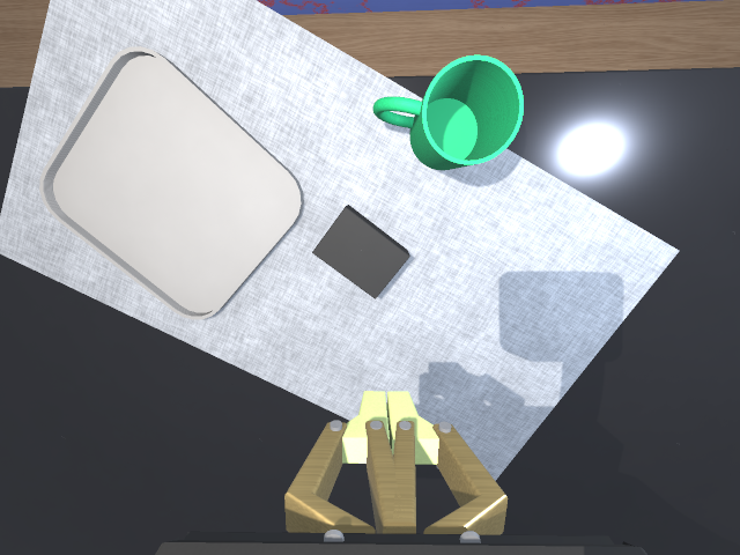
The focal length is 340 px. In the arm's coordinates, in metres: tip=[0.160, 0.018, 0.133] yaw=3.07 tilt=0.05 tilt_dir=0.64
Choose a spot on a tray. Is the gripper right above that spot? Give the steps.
Tray: at (169, 185)
Spot straight below the gripper: (383, 281)
Gap right in the picture ≈ -0.230 m
Gap up in the picture ≈ 0.089 m
Picture right, in the arm's axes = (cos(yaw), sin(yaw)) = (cos(3.07), sin(3.07)) = (-0.997, 0.072)
Picture up, in the arm's axes = (-sin(yaw), cos(yaw)) = (-0.072, -0.997)
Move = gap right × picture right + gap up × picture up = -0.230 × (-0.997, 0.072) + 0.089 × (-0.072, -0.997) = (0.223, -0.105) m
Target = tip + move = (0.160, 0.018) + (0.223, -0.105) = (0.383, -0.087) m
Distance to move = √(0.223² + (-0.105)²) = 0.246 m
Lined up (within 0.02 m)? 0.246 ≥ 0.02, so no
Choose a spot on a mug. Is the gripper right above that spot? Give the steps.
Mug: at (460, 113)
Spot straight below the gripper: (383, 281)
Gap right in the picture ≈ 0.069 m
Gap up in the picture ≈ 0.163 m
Picture right, in the arm's axes = (cos(yaw), sin(yaw)) = (cos(3.07), sin(3.07)) = (-0.997, 0.072)
Picture up, in the arm's axes = (-sin(yaw), cos(yaw)) = (-0.072, -0.997)
Move = gap right × picture right + gap up × picture up = 0.069 × (-0.997, 0.072) + 0.163 × (-0.072, -0.997) = (-0.081, -0.158) m
Target = tip + move = (0.160, 0.018) + (-0.081, -0.158) = (0.079, -0.140) m
Distance to move = √((-0.081)² + (-0.158)²) = 0.178 m
Lined up (within 0.02 m)? 0.178 ≥ 0.02, so no
